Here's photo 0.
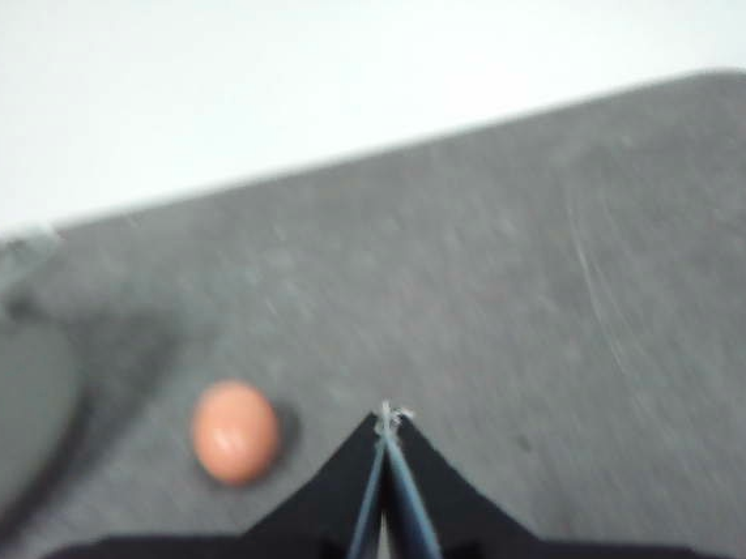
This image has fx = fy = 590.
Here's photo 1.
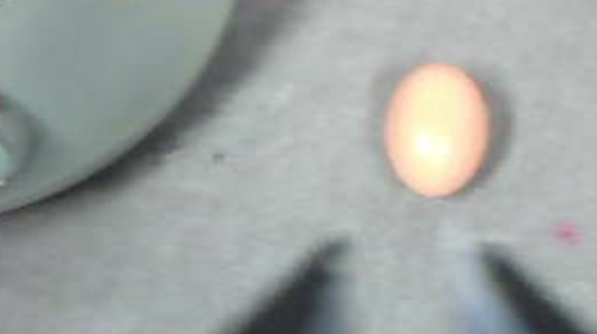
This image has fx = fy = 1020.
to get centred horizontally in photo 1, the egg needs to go left.
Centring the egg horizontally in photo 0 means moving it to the right.
